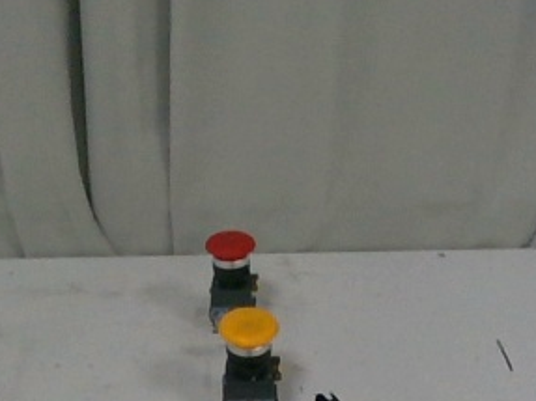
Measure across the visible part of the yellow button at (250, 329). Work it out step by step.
Real span ~ 3.6 cm
Endpoints: (219, 329), (277, 329)
Span in pixels = 277 - 219 = 58 px
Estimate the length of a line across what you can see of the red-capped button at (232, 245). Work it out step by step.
Real span ~ 3.7 cm
Endpoints: (206, 245), (254, 245)
Span in pixels = 254 - 206 = 48 px
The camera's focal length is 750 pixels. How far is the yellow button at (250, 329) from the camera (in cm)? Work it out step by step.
Depth = focal length * real span / span in pixels = 750 * 3.6 / 58 = 46.6 cm
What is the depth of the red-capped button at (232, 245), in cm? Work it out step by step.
Depth = focal length * real span / span in pixels = 750 * 3.7 / 48 = 57.8 cm
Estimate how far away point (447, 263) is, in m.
0.67
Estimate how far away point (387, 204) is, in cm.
66.2
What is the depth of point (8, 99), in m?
0.59
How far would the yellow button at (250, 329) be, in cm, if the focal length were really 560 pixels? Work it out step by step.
Depth = focal length * real span / span in pixels = 560 * 3.6 / 58 = 34.8 cm
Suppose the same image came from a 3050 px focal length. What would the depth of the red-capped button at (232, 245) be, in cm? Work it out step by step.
Depth = focal length * real span / span in pixels = 3050 * 3.7 / 48 = 235.1 cm
